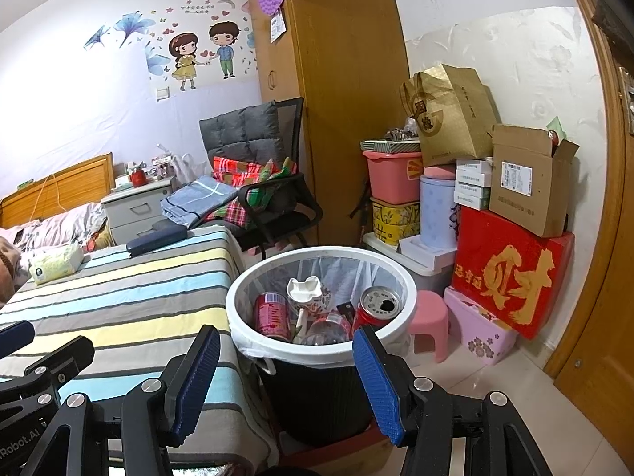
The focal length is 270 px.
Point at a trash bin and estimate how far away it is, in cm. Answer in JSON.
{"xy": [313, 384], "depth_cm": 28.3}
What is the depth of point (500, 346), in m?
0.626
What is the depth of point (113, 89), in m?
1.276
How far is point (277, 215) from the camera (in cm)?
95.5
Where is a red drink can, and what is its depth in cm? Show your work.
Position in the image: (271, 306)
Endpoints: (255, 317), (288, 317)
Span in pixels = 288 - 255 = 33 px
Real span ≈ 4.4 cm
Depth = focal length × real span / span in pixels = 270 × 4.4 / 33 = 36.0 cm
